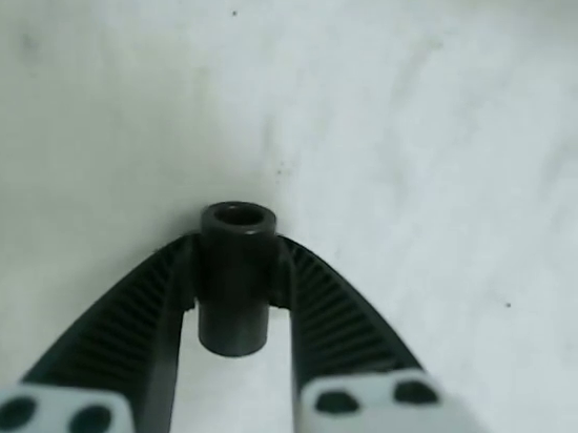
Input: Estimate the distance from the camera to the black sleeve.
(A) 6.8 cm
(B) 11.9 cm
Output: (B) 11.9 cm
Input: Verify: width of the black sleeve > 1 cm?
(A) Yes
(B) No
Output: (A) Yes
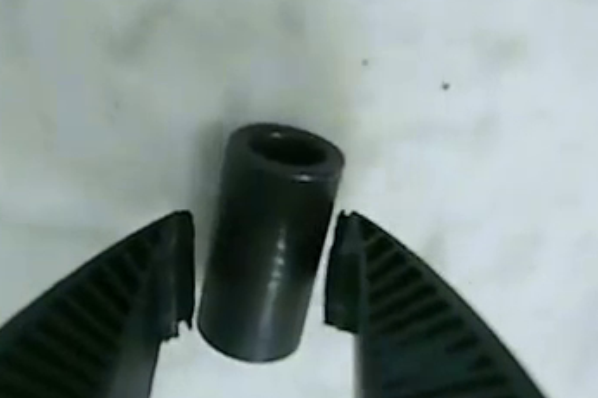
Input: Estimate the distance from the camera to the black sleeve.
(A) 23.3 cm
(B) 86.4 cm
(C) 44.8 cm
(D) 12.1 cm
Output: (D) 12.1 cm
